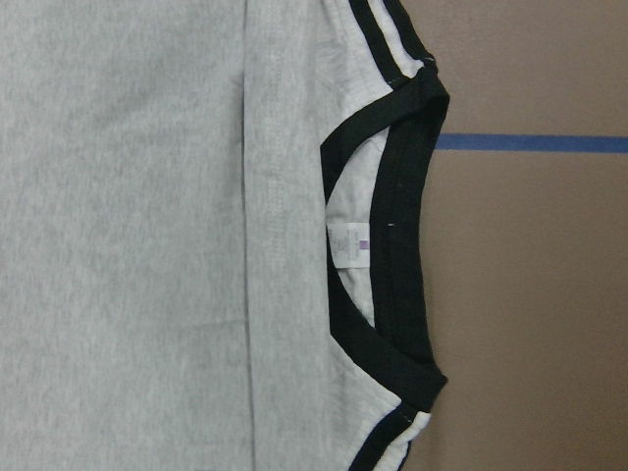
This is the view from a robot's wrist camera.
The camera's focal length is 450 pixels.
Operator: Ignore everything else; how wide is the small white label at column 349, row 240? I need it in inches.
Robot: Approximately 0.9 inches.
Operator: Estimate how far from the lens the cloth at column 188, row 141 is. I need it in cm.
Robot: Roughly 26.7 centimeters.
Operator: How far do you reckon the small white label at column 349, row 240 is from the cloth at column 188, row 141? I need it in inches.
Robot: It comes to 4.4 inches.
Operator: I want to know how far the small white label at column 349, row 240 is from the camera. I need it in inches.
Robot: The small white label at column 349, row 240 sits about 10.1 inches away.
